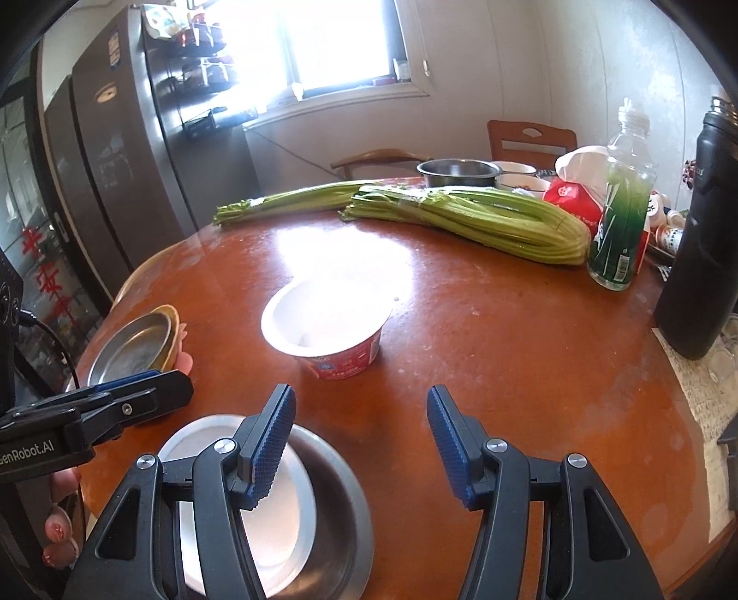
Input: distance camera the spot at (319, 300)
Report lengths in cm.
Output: It's 25.9 centimetres away.
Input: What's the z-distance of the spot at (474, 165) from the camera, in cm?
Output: Approximately 49.2 centimetres.
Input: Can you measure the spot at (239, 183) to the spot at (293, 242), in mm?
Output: About 984 millimetres, straight-line.
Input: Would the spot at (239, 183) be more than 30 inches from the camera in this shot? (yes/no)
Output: Yes.
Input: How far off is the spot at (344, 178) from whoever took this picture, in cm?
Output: That's 130.6 centimetres.
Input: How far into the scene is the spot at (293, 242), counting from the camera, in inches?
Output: The spot at (293, 242) sits about 18.1 inches away.
